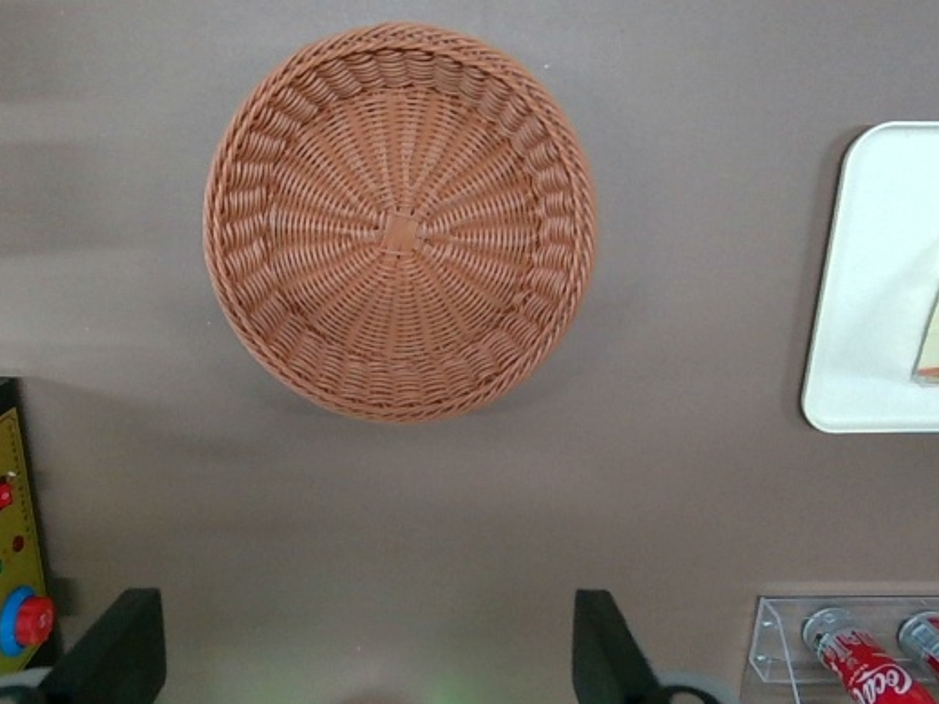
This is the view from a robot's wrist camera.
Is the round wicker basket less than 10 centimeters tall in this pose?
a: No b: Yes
b
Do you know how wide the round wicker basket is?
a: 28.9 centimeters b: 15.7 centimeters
a
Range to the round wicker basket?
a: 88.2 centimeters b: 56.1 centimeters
b
